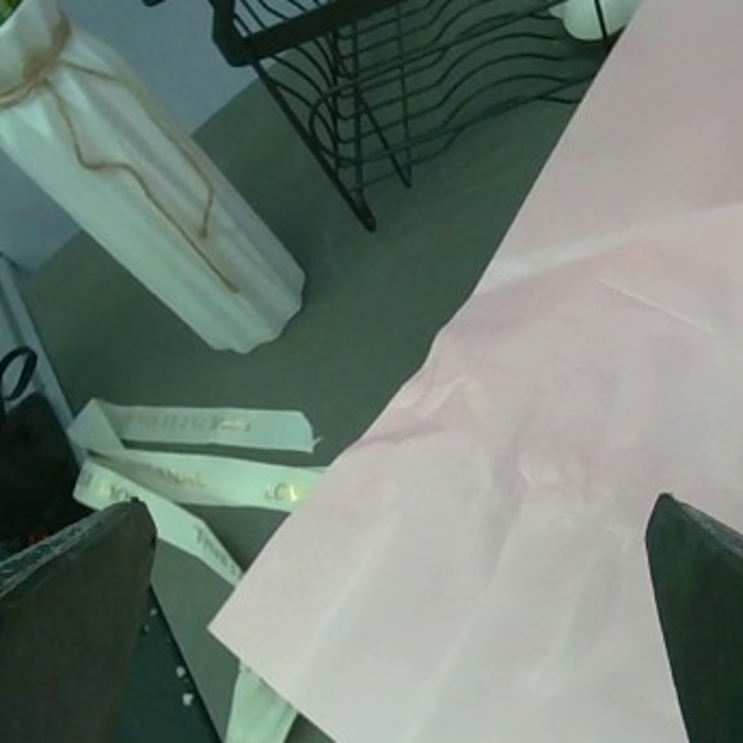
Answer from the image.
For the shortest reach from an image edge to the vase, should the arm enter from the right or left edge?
left
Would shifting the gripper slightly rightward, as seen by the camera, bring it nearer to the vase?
no
